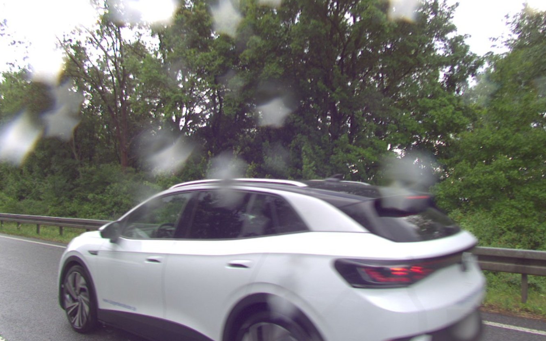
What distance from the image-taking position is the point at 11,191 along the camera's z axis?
24751mm

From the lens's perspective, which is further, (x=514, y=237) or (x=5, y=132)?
(x=5, y=132)

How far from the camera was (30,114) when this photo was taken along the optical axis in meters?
20.0

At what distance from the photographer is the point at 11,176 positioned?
25344mm

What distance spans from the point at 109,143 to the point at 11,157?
902 centimetres

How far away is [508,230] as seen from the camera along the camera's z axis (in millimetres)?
1924

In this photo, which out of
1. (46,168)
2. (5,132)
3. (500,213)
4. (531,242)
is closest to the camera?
(531,242)

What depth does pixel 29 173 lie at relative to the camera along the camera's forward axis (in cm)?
2495

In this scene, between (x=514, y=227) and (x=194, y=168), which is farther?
(x=194, y=168)

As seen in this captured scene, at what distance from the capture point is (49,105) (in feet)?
71.3

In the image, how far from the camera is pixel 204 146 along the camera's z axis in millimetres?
15246

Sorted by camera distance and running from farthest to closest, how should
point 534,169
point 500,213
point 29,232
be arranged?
point 29,232, point 534,169, point 500,213

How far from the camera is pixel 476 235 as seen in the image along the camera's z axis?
196 centimetres

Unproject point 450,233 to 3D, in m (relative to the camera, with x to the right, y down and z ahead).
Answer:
(0.89, 0.31, 2.06)

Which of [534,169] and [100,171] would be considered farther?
[100,171]

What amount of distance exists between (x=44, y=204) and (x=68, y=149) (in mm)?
3364

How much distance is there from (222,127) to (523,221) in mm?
13527

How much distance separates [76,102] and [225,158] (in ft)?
42.6

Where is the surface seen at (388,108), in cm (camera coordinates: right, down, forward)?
(329, -172, 1186)

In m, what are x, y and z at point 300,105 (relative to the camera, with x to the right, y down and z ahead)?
(0.87, -2.04, 13.23)

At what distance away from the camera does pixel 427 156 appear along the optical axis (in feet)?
38.1

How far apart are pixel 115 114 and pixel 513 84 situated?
669 inches

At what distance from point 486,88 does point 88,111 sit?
20770mm
